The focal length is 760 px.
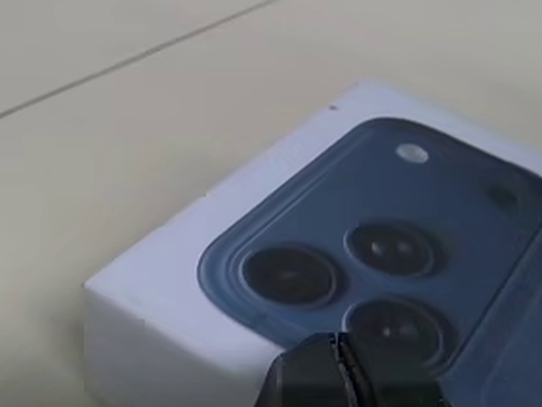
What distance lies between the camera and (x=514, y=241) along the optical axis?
0.14 meters

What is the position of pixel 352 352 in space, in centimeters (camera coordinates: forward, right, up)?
(9.3, 1.0, -1.9)

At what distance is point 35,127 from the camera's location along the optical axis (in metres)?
0.20

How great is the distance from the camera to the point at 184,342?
4.48 inches

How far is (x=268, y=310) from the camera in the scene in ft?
0.38

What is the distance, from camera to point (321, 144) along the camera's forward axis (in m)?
0.15

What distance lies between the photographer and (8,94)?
0.709 ft

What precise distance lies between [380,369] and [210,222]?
0.05 m

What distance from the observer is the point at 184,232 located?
0.13 meters

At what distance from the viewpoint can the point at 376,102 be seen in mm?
173

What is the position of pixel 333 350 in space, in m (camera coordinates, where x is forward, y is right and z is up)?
(0.095, 0.008, -0.019)

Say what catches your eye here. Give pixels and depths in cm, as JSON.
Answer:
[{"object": "white side wall", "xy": [228, 375], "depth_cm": 11.1}]

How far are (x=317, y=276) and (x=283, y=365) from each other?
35 millimetres

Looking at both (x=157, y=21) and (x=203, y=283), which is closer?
(x=203, y=283)

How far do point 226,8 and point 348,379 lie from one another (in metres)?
0.22

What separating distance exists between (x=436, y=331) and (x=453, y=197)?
0.04 m
